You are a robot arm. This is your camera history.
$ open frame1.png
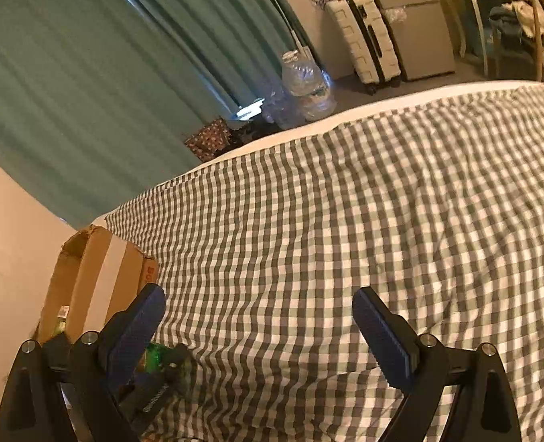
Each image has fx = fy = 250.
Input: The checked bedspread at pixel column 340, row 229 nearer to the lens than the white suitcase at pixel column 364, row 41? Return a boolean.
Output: True
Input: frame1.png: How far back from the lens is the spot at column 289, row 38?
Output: Seen from the camera, the spot at column 289, row 38 lies at a depth of 1430 mm.
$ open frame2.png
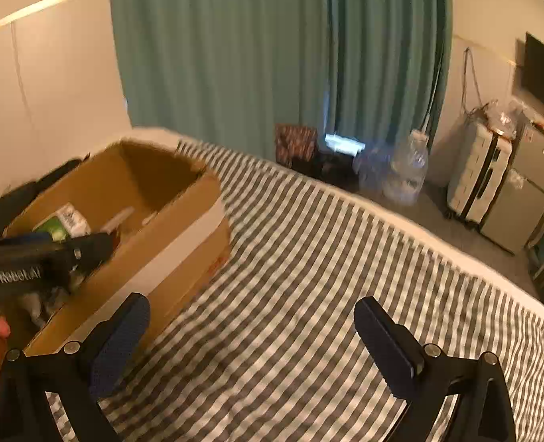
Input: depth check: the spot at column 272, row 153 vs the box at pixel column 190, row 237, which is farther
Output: For the spot at column 272, row 153 versus the box at pixel column 190, row 237, the deeper object is the spot at column 272, row 153.
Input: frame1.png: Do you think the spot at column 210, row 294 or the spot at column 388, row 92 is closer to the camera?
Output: Of the spot at column 388, row 92 and the spot at column 210, row 294, the one nearer the lens is the spot at column 210, row 294.
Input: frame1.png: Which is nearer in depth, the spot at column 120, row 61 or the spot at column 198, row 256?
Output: In the depth comparison of the spot at column 120, row 61 and the spot at column 198, row 256, the closer one is the spot at column 198, row 256.
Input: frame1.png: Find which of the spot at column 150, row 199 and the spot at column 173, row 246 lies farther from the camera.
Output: Of the two, the spot at column 150, row 199 and the spot at column 173, row 246, the farther is the spot at column 150, row 199.
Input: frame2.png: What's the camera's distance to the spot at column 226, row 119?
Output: Along the camera's viewing axis, the spot at column 226, row 119 is 1039 mm out.
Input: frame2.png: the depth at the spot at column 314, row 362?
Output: The camera sees the spot at column 314, row 362 at a depth of 217 mm.
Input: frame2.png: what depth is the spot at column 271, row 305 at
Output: The camera's distance to the spot at column 271, row 305 comes out to 267 mm.
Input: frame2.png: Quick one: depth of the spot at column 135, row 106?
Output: Measured from the camera, the spot at column 135, row 106 is 706 mm away.
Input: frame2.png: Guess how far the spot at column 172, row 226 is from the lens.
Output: In camera coordinates, the spot at column 172, row 226 has a depth of 193 mm.
